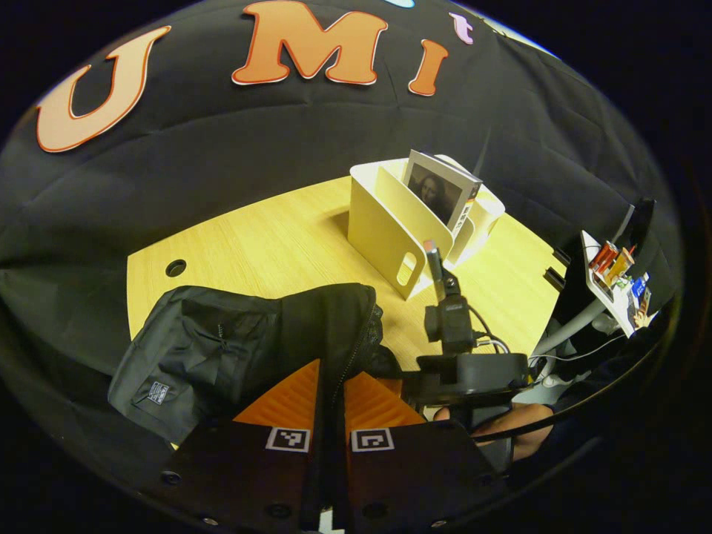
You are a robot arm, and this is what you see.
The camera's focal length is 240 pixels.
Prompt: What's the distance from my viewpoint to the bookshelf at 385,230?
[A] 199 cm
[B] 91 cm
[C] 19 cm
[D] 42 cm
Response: D

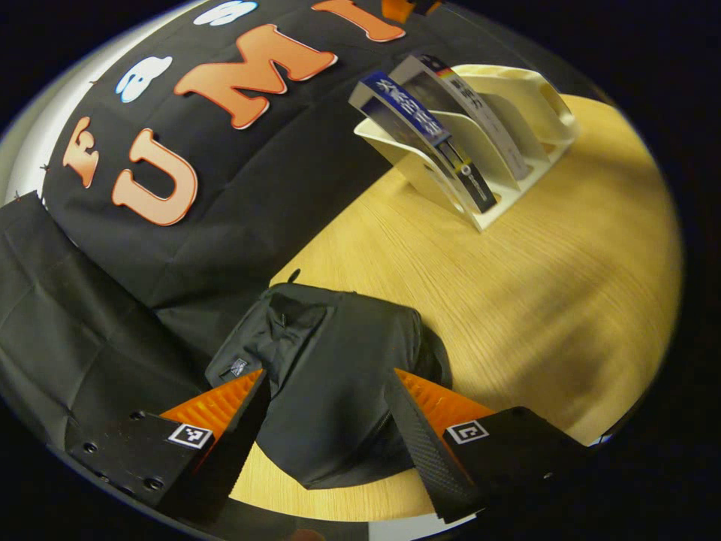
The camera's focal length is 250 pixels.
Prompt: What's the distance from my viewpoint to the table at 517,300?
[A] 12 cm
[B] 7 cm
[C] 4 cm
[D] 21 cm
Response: D

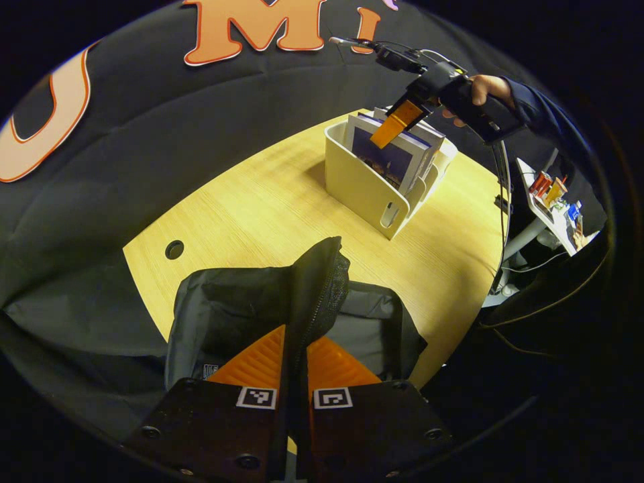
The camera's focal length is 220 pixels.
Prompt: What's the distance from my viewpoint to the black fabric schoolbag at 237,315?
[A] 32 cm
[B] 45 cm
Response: A

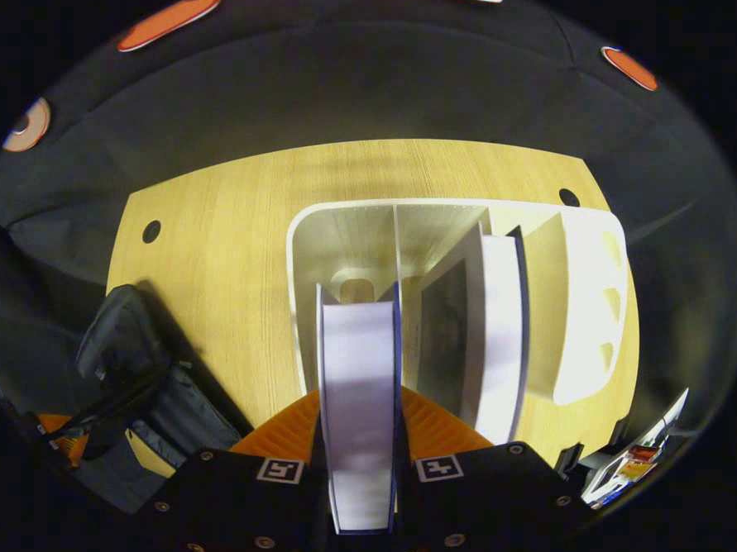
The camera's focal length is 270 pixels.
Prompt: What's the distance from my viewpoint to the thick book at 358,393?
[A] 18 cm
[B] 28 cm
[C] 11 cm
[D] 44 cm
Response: C

